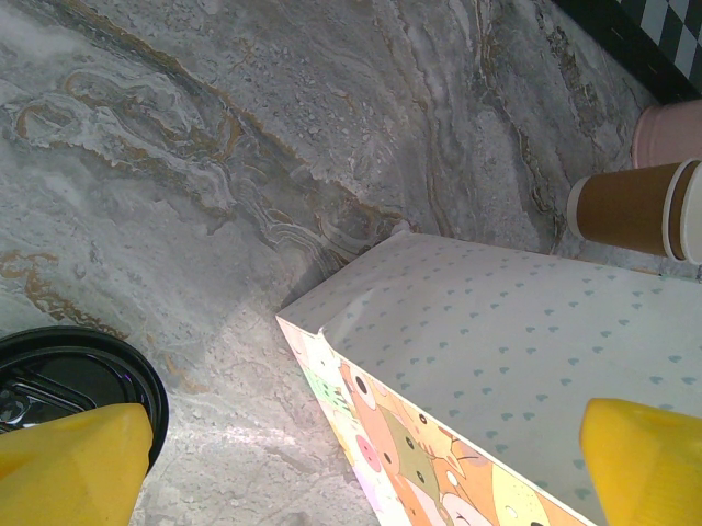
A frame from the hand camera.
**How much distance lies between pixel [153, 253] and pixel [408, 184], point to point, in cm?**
17.3 centimetres

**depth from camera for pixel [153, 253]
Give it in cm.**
21.8 centimetres

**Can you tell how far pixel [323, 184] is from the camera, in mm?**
267 millimetres

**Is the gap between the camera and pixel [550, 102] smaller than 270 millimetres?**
nope

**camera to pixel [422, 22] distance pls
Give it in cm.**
29.2 centimetres

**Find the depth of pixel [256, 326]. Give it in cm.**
25.5 centimetres

